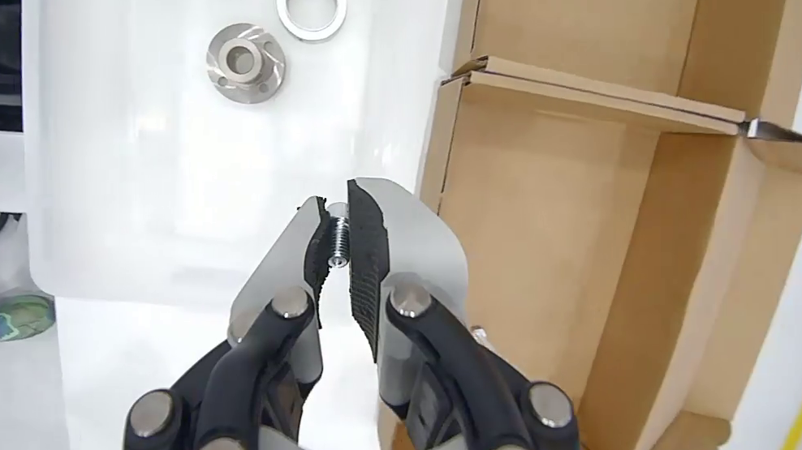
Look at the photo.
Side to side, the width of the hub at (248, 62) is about 5.8 cm.
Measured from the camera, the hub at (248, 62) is 27.8 cm away.
